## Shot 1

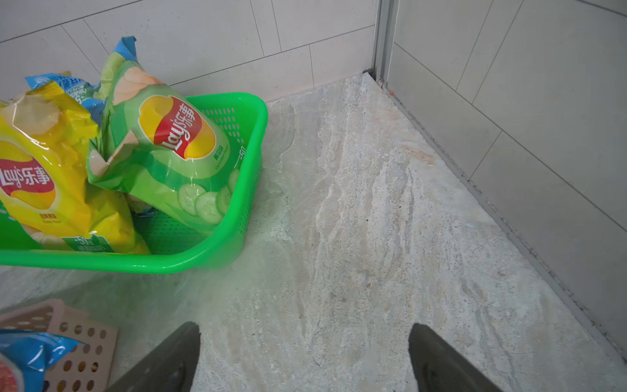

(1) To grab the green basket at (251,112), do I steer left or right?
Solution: left
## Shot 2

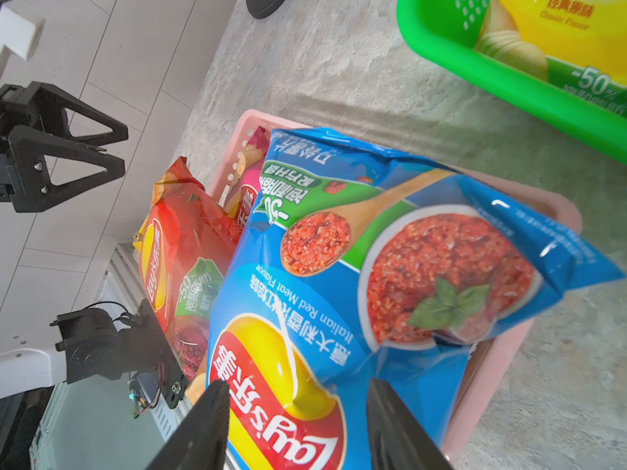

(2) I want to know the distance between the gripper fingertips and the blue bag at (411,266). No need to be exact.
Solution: 6 centimetres
